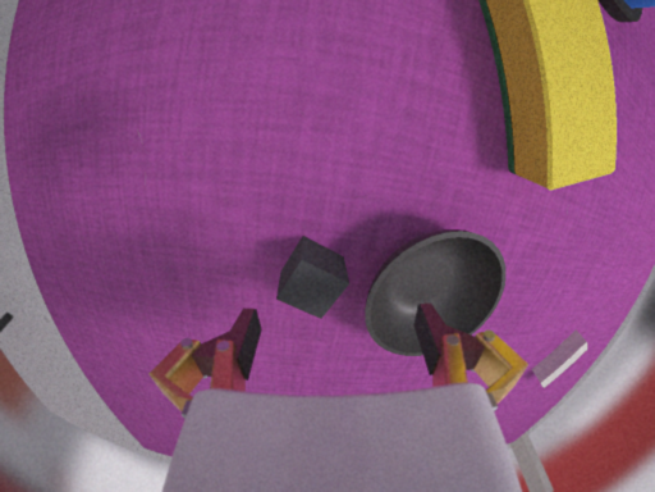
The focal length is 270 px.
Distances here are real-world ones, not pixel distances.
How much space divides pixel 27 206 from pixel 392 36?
284 mm

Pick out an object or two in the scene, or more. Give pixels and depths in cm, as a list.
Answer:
- sponge [554,89]: 7.9 cm
- block [560,358]: 22.1 cm
- bowl [438,279]: 16.3 cm
- cube [312,278]: 12.9 cm

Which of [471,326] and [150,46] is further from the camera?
[471,326]

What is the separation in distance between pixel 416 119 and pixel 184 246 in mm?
147

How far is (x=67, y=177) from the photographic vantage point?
117 mm

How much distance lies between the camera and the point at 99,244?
5.56 inches

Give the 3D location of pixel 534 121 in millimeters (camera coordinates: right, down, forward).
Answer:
(102, -61, 96)

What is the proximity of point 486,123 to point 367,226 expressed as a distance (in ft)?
0.299

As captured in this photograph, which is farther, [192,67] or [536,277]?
[536,277]

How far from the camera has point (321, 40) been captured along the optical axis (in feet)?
0.335

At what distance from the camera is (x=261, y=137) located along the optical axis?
0.402ft

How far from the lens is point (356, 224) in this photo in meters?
0.147

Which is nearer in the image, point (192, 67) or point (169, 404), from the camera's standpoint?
point (192, 67)

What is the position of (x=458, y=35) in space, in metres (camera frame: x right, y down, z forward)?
(0.068, -0.110, 0.100)

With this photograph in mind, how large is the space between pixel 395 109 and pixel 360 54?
0.033 meters

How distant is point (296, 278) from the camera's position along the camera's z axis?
5.06 inches

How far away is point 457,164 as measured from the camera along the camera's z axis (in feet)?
0.437

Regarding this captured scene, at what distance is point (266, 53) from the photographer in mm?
103
